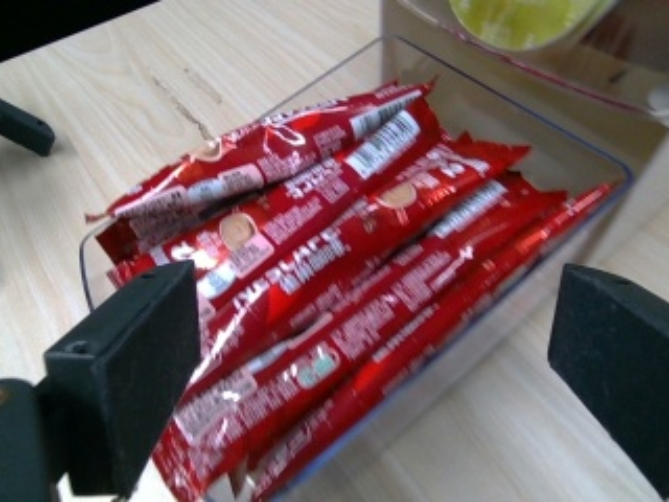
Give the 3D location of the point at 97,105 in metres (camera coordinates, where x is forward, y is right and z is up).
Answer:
(0.323, -0.171, 0.104)

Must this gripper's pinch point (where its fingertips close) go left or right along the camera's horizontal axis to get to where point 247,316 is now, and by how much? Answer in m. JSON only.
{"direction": "left", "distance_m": 0.034}

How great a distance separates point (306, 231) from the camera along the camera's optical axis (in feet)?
0.55

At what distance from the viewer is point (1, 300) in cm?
23.1

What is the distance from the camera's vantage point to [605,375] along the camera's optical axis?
83 millimetres

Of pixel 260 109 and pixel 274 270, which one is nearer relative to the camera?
pixel 274 270

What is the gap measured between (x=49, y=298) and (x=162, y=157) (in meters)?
0.11

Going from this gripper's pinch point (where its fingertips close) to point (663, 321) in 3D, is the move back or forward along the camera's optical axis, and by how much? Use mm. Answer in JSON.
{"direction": "back", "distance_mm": 40}

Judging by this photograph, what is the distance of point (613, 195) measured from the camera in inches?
5.67

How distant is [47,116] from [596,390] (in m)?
0.37

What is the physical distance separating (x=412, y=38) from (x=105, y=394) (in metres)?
0.18

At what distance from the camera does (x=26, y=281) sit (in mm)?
237

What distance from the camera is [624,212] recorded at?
15.9 centimetres

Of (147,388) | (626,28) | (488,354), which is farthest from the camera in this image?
(488,354)

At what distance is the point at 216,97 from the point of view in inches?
12.57

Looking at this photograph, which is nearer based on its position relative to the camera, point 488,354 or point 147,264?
point 147,264

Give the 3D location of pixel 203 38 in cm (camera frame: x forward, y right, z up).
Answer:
(36.6, -10.6, 17.2)

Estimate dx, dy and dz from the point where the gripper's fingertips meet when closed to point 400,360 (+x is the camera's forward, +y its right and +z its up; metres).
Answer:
(0.016, 0.011, -0.025)

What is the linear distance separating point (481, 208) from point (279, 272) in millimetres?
72

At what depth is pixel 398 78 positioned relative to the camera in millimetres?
213

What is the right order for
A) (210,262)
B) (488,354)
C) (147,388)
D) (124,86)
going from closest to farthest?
1. (147,388)
2. (210,262)
3. (488,354)
4. (124,86)

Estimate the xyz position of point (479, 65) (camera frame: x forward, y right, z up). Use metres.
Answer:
(0.173, 0.055, 0.070)

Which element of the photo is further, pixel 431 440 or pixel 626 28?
pixel 431 440

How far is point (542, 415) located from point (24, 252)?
27.3 centimetres

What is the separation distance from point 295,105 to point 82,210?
0.508 feet

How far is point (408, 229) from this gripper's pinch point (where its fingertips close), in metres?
0.04

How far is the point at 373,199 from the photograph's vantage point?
6.08 inches
